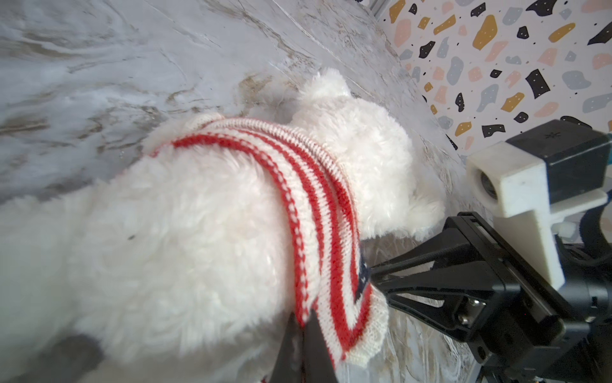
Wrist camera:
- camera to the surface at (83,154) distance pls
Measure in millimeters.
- 143 millimeters
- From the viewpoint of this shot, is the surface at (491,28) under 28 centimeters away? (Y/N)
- N
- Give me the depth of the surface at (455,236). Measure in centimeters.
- 17.1 centimeters
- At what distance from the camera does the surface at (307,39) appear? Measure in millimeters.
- 356 millimeters
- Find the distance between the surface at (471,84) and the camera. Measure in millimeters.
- 541 millimeters
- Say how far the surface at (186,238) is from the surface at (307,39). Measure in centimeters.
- 39.0 centimeters
